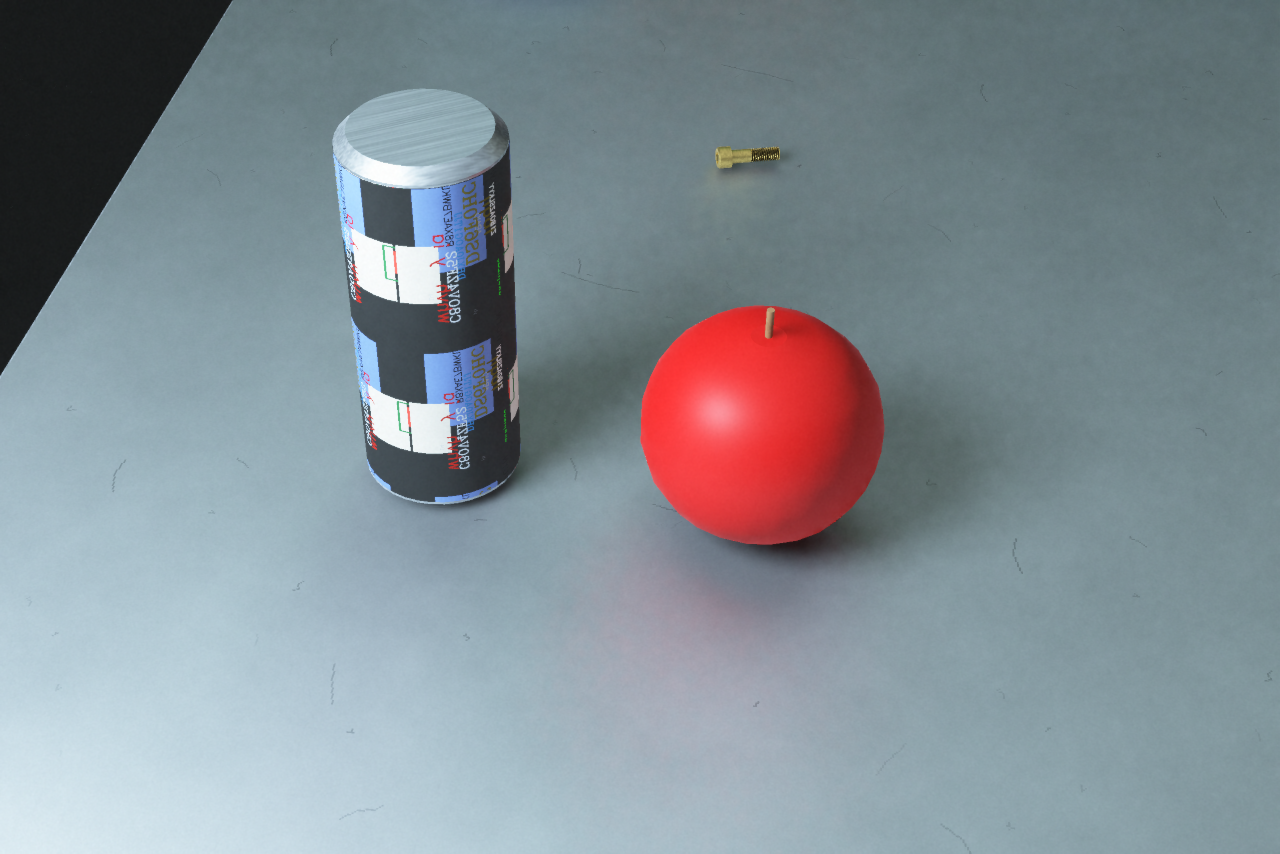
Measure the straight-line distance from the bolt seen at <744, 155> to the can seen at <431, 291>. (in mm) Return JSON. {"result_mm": 260}
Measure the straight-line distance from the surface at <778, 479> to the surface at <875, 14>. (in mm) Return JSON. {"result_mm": 406}
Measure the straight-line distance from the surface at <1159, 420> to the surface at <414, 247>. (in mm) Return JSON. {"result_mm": 284}
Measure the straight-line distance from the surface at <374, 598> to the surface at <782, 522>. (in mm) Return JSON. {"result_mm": 133}
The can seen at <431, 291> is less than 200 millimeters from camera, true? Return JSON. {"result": false}
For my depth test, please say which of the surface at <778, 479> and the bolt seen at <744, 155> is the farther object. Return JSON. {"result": "bolt seen at <744, 155>"}
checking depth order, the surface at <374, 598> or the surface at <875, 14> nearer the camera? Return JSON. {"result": "surface at <374, 598>"}
